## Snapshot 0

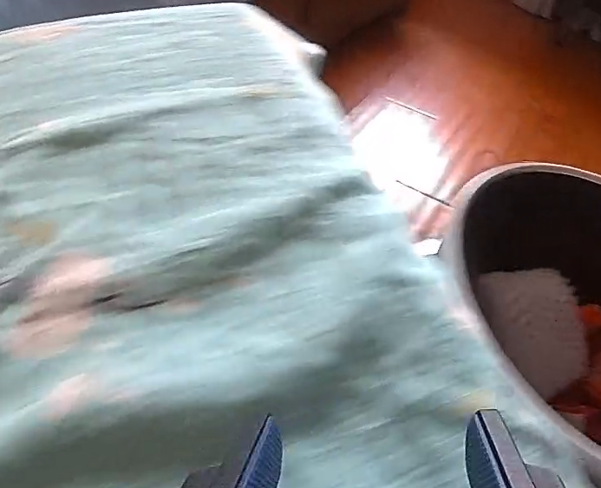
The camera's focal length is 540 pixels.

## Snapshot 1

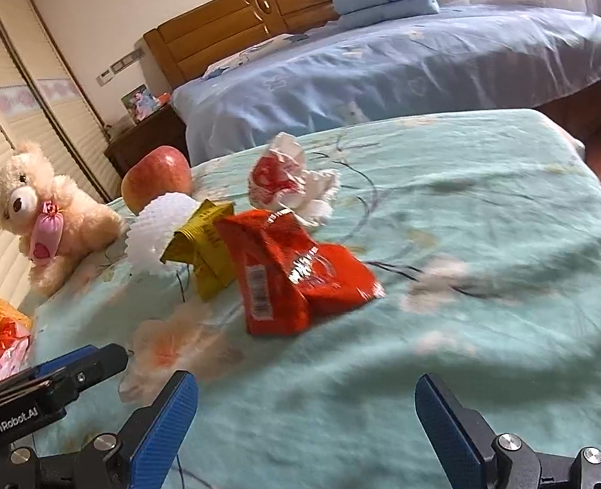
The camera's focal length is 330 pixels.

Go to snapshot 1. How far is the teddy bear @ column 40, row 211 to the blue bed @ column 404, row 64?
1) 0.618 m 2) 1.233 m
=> 1) 0.618 m
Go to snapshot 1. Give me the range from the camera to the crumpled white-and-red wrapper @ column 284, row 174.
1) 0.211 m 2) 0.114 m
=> 1) 0.211 m
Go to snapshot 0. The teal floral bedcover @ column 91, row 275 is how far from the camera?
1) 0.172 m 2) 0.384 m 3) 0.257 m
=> 1) 0.172 m
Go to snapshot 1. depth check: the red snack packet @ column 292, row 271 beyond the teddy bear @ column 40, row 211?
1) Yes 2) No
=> 2) No
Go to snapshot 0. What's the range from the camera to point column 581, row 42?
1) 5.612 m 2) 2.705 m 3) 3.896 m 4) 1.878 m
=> 4) 1.878 m
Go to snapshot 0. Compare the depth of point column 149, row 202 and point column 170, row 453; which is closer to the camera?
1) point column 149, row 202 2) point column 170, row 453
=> 2) point column 170, row 453
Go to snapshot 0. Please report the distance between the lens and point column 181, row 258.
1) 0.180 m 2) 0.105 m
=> 1) 0.180 m
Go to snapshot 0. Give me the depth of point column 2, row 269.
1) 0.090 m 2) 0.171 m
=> 2) 0.171 m
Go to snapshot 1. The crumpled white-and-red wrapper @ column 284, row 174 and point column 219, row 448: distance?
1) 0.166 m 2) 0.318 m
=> 1) 0.166 m
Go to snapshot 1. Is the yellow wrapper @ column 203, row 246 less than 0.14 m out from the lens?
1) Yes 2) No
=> 2) No
